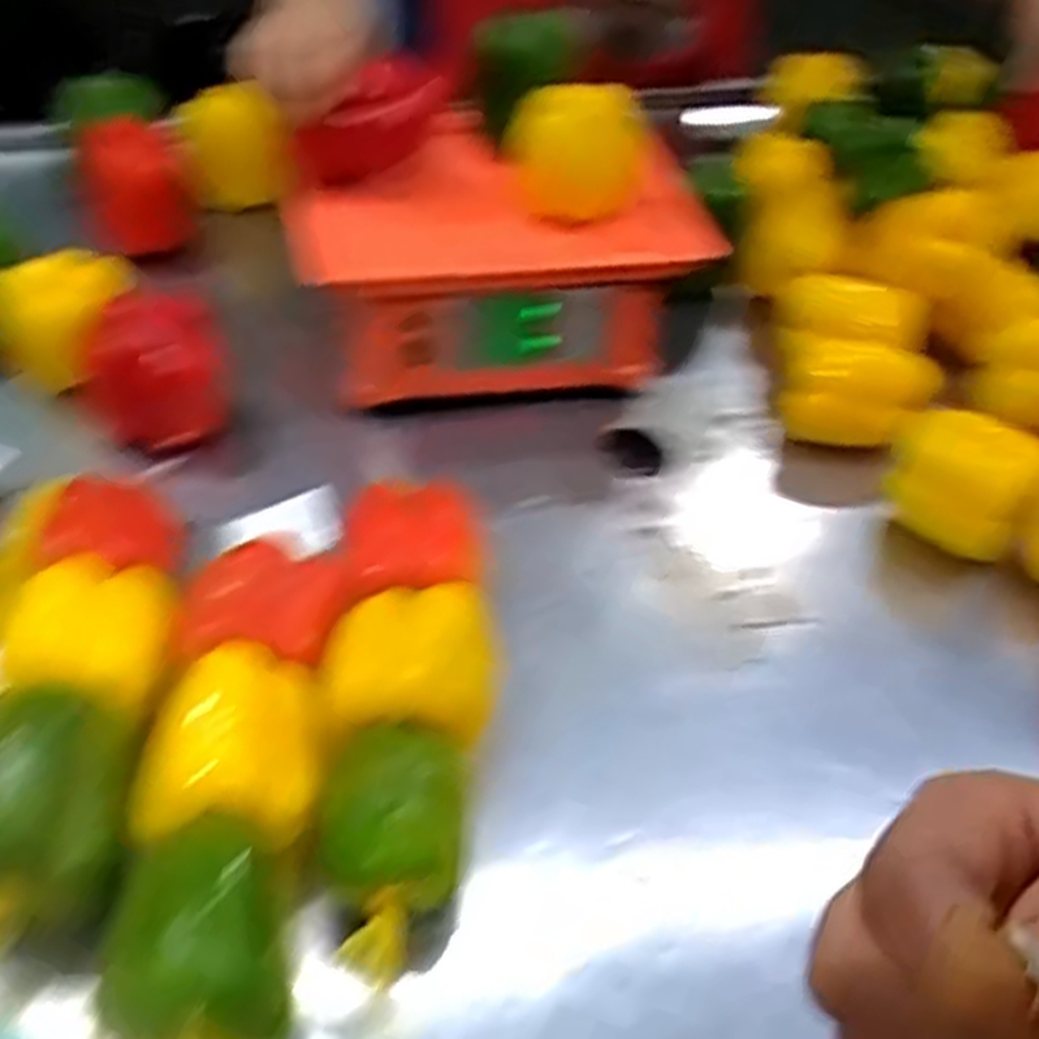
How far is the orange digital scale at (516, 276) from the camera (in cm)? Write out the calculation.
Endpoints: (293, 271), (727, 240)
Real size: about 34.6 cm
Size in pixels = sqrt((727 - 293)^2 + (271 - 240)^2) = 435 px
Focal length: about 1080 px
Depth = focal length * real size / size in pixels = 1080 * 34.6 / 435 = 85.9 cm
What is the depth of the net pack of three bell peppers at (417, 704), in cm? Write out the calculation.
Endpoints: (397, 480), (387, 986)
Real size: about 27.8 cm
Size in pixels = sqrt((397 - 387)^2 + (986 - 480)^2) = 506 px
Depth = focal length * real size / size in pixels = 1080 * 27.8 / 506 = 59.3 cm
